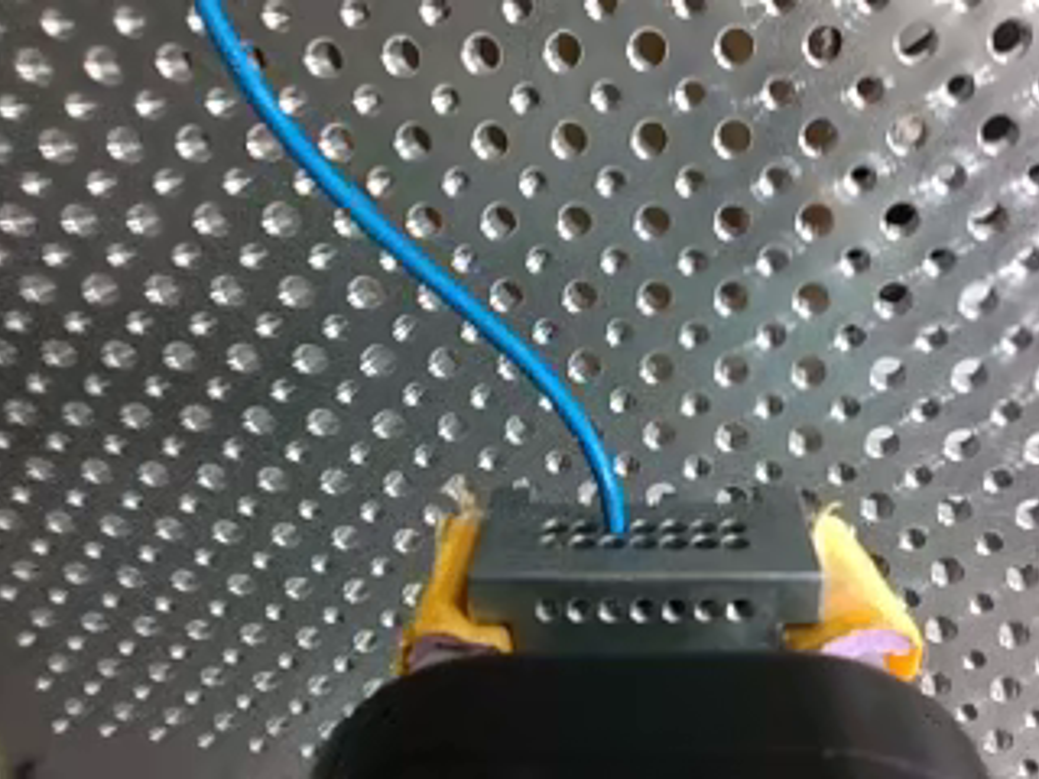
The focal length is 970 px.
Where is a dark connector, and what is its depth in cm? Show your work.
Pixel: (644, 543)
Endpoints: (469, 569), (819, 569)
Size in the image = 819 - 469 = 350 px
Actual size ≈ 4.2 cm
Depth = focal length × actual size / size in the image = 970 × 4.2 / 350 = 11.6 cm
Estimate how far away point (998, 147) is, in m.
0.232
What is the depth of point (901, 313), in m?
0.254
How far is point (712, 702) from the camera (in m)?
0.086
